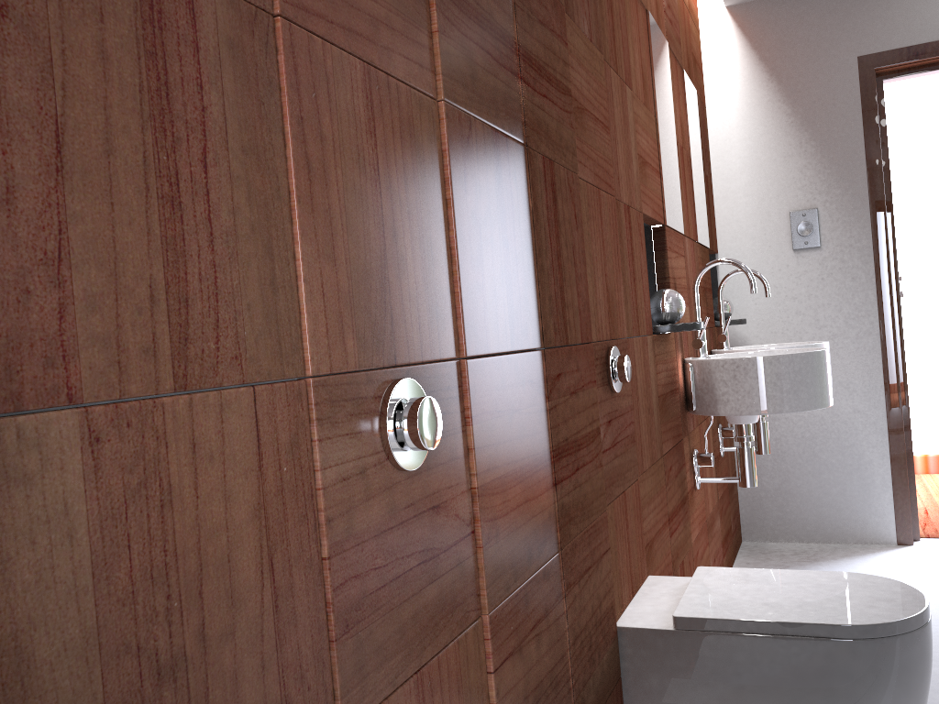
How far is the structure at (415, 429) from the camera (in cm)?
84.9
